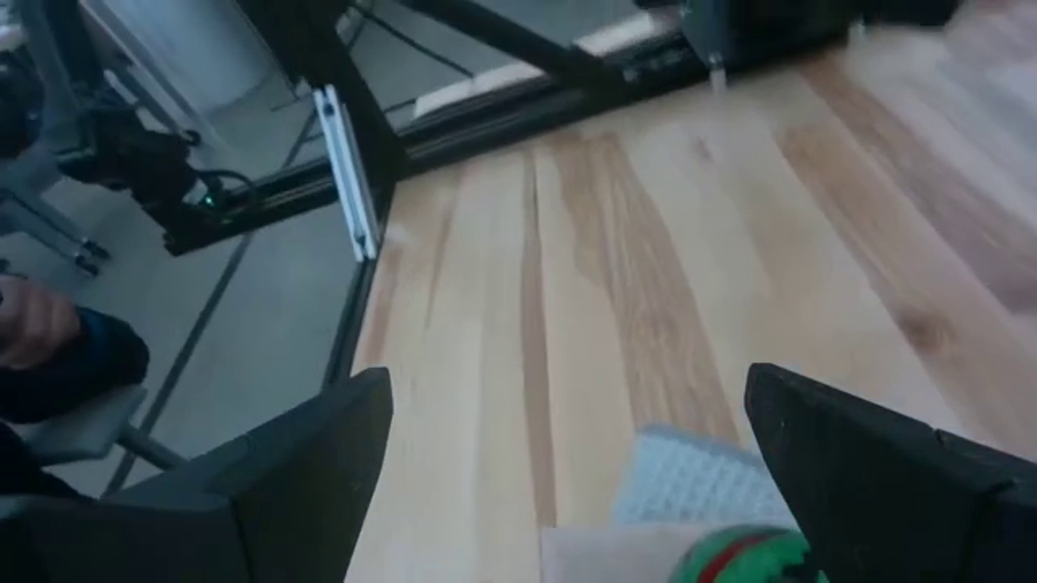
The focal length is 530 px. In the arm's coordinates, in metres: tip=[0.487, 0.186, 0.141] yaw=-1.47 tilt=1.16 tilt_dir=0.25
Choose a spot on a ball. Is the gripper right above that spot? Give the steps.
Ball: pixel (744, 557)
Where the gripper would land: (655, 563)
Error right in the image: about 0.028 m
Error up in the image: about -0.014 m
Image right, in the arm's axes = (cos(yaw), sin(yaw)) = (cos(-1.47), sin(-1.47)) = (0.101, -0.995)
Image up, in the arm's axes = (-sin(yaw), cos(yaw)) = (0.995, 0.101)
Move = error right * image right + error up * image up = 0.028 * (0.101, -0.995) + (-0.014) * (0.995, 0.101) = (-0.011, -0.029) m
New position = tip + move = (0.487, 0.186) + (-0.011, -0.029) = (0.476, 0.157) m
Distance to move = sqrt((-0.011)^2 + (-0.029)^2) = 0.031 m
Lined up (within 0.02 m)? 0.031 >= 0.02, so no
